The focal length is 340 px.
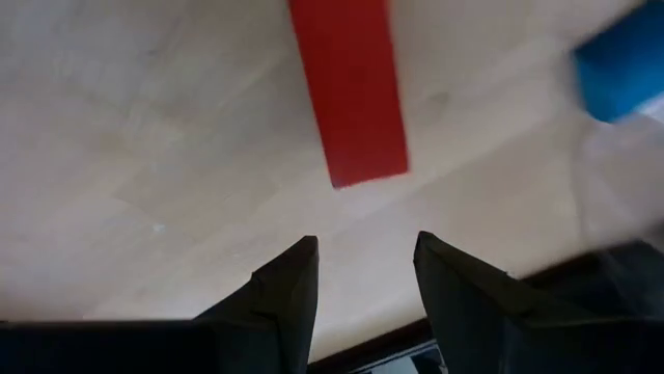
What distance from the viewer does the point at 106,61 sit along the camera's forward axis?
0.103 m

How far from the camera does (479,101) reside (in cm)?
13.8

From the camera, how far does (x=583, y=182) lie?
18.9 cm

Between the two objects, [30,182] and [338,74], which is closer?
[338,74]

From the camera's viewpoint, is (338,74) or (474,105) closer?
(338,74)

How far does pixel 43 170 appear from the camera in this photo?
0.417 feet

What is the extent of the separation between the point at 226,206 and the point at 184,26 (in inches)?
3.16

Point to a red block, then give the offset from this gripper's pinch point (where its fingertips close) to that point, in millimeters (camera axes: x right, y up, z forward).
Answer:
(348, 88), offset (-7, 50, -3)

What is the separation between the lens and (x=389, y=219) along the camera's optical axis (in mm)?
185

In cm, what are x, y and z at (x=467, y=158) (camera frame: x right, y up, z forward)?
(6.3, 1.4, 16.0)

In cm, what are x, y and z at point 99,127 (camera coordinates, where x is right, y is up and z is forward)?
(-8.3, 2.2, 11.8)

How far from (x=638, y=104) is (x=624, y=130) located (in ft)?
0.160

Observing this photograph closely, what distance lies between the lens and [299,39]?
0.099 m

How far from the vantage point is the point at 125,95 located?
111 millimetres

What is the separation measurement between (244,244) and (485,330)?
0.138 m

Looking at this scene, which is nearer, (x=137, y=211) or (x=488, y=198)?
(x=137, y=211)

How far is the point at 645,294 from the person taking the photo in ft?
0.755

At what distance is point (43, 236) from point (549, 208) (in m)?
0.268
